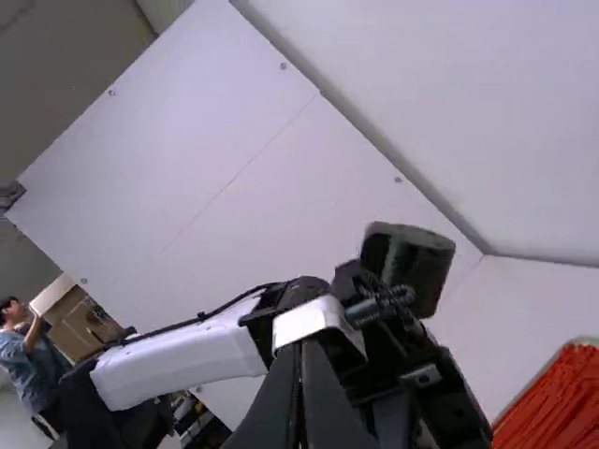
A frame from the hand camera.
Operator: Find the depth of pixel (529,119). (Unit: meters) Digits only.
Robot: 0.524
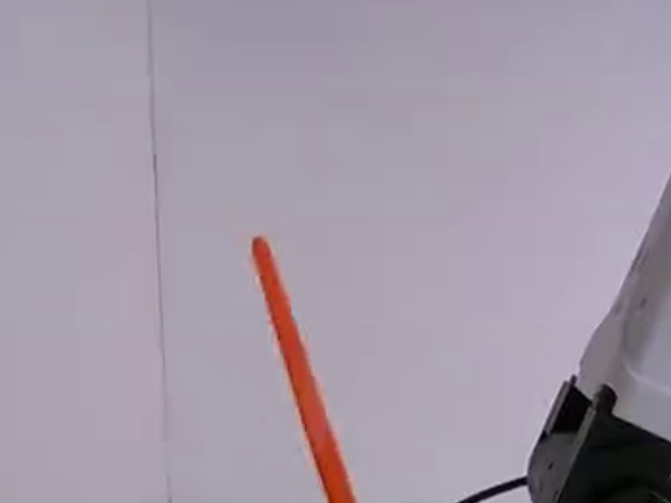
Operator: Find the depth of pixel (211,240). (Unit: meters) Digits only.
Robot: 0.857
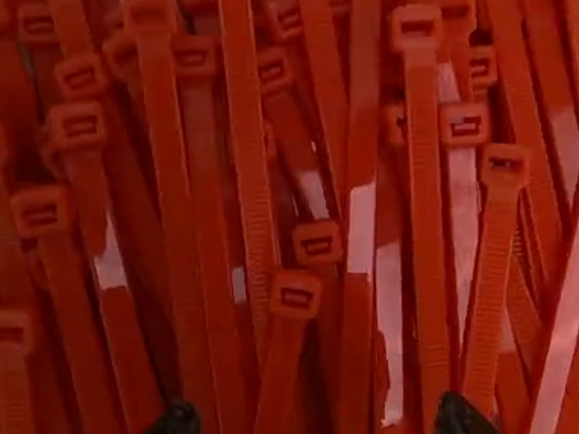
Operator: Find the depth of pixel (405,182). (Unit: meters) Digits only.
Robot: 0.114
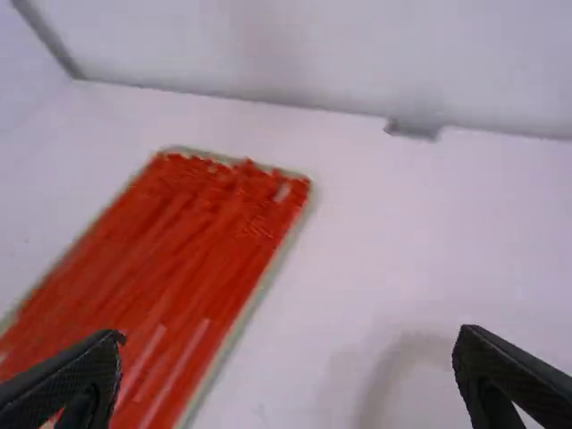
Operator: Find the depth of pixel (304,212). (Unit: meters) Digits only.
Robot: 0.386
